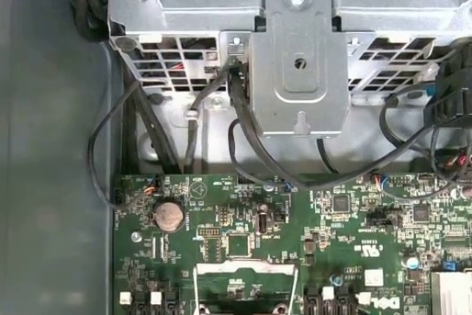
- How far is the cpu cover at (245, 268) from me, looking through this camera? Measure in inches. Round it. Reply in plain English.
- In camera coordinates, the cpu cover at (245, 268) has a depth of 10 in.
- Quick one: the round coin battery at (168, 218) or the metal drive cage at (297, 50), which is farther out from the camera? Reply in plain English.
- In terms of distance to the camera, between the metal drive cage at (297, 50) and the round coin battery at (168, 218) the larger belongs to the round coin battery.
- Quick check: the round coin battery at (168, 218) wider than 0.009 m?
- yep
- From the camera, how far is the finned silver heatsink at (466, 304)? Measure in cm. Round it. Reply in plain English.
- The finned silver heatsink at (466, 304) is at a depth of 25 cm.
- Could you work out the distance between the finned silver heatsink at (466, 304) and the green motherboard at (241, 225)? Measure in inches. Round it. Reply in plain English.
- The segment joining the finned silver heatsink at (466, 304) and the green motherboard at (241, 225) has a length of 6 in.
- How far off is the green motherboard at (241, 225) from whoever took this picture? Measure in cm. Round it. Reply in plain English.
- In this image, the depth of the green motherboard at (241, 225) is roughly 26 cm.
